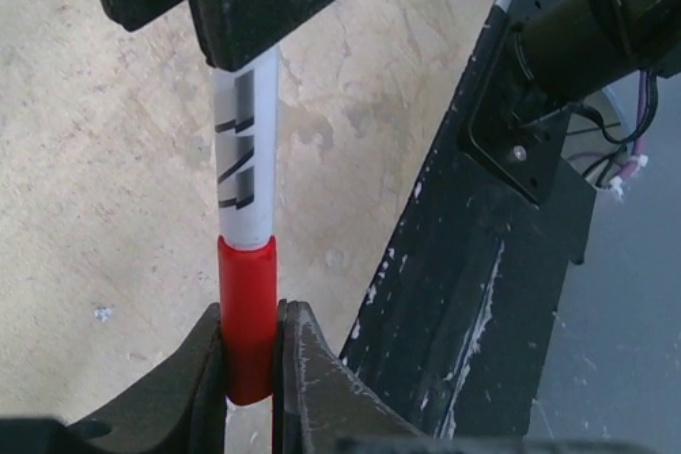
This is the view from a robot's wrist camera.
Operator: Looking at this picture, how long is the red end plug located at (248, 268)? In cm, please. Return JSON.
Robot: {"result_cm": 2.8}
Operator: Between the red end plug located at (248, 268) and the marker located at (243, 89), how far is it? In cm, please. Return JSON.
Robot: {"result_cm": 3.5}
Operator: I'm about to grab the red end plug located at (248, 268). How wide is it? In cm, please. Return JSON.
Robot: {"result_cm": 1.1}
